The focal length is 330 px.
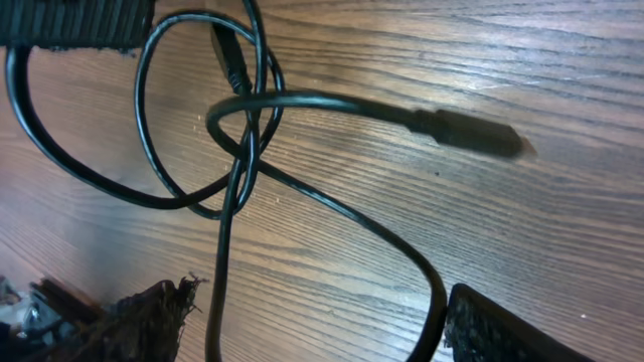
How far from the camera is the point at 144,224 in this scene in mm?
336

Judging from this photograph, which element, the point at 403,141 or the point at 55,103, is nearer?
the point at 403,141

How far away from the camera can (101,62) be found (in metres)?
0.320

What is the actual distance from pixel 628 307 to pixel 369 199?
5.49 inches

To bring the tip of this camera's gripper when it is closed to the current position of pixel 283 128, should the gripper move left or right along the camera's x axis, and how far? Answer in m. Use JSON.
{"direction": "left", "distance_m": 0.025}

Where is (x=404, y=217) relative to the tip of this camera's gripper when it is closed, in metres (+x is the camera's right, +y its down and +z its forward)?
(0.053, -0.011, 0.110)

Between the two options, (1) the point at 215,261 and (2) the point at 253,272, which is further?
(1) the point at 215,261

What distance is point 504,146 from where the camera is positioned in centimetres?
17.1

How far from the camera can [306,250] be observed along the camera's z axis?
9.63 inches

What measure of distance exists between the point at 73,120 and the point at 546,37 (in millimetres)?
436

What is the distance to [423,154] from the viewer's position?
0.192 m

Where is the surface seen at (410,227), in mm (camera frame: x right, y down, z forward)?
(57, 30, 204)

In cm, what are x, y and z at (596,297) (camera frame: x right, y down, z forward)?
(14.1, 6.0, 16.4)

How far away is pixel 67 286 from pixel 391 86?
50.8cm

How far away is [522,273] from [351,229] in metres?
0.102

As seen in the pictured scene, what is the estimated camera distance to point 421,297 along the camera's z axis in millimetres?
209

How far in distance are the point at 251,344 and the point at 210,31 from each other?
267 millimetres

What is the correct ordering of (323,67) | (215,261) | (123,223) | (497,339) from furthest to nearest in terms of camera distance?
(123,223), (215,261), (323,67), (497,339)

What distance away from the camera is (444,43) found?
0.176 m

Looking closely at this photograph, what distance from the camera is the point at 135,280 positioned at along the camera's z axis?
1.194 feet

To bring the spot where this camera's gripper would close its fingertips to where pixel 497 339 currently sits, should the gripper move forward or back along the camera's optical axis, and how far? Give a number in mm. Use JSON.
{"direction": "back", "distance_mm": 25}

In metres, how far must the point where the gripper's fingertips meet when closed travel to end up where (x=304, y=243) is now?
0.151

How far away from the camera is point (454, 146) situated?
18.3cm

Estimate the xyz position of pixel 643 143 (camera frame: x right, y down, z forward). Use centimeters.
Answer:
(14.6, -1.6, 14.5)

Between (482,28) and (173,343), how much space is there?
189mm

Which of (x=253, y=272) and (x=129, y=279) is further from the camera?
(x=129, y=279)

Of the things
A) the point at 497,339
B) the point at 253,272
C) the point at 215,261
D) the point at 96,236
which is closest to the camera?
the point at 497,339
